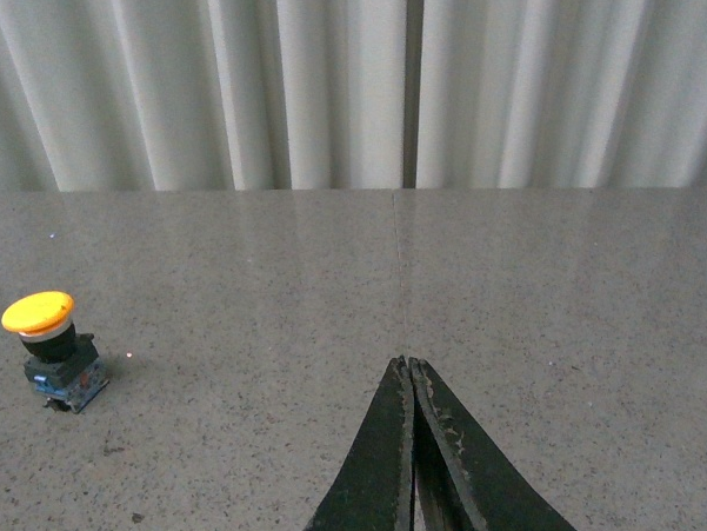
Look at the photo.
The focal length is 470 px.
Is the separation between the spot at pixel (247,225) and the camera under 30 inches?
Yep
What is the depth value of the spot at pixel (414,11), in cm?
56.0 centimetres
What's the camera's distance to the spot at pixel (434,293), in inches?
17.0 inches
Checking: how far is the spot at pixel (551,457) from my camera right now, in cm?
28.1 centimetres
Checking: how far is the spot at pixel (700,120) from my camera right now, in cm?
61.7 centimetres
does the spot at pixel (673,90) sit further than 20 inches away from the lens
Yep
